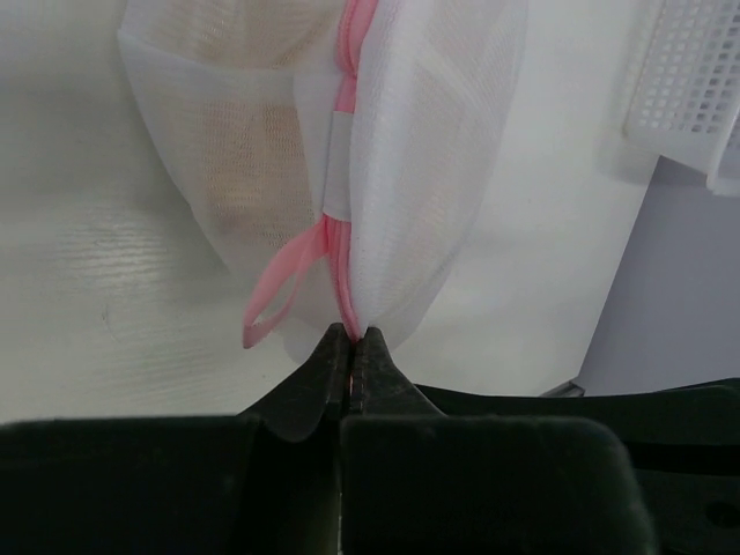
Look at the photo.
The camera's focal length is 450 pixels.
distance from camera to pixel (348, 271)? Roughly is fine. Spell it out.
Answer:
One hundred thirty-one millimetres
How far is pixel (212, 325) from where the picture was taken? Roughly is fine. Spell it out.
Answer:
Two hundred thirty-eight millimetres
Let me know the depth of pixel (668, 537). Roughly is fine. Spell it out.
Answer:
One hundred nineteen millimetres
Pixel (259, 51) closer than pixel (629, 177)? Reply YES or NO.
Answer:
YES
Relative to the camera, is pixel (82, 172) nearer than pixel (621, 346)? Reply YES or NO.
Answer:
YES
How far from pixel (348, 271) is pixel (82, 172)? Roughly is fine. Spell it out.
Answer:
One hundred twenty-one millimetres
